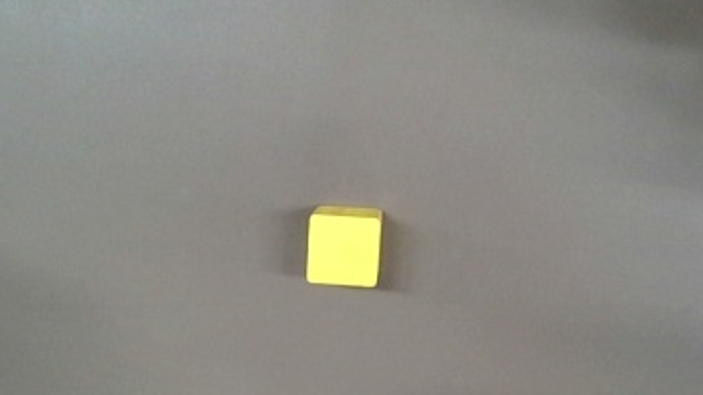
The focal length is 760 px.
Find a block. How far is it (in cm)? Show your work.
Position in the image: (342, 246)
Edges: (342, 286), (346, 207)
Span in pixels = √((346 - 342)² + (286 - 207)²) = 79 px
True span ≈ 5.5 cm
Distance from the camera = focal length · true span / span in pixels = 760 · 5.5 / 79 = 52.9 cm
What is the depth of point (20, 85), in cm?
57.1
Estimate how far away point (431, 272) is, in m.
0.583
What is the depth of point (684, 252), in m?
0.569
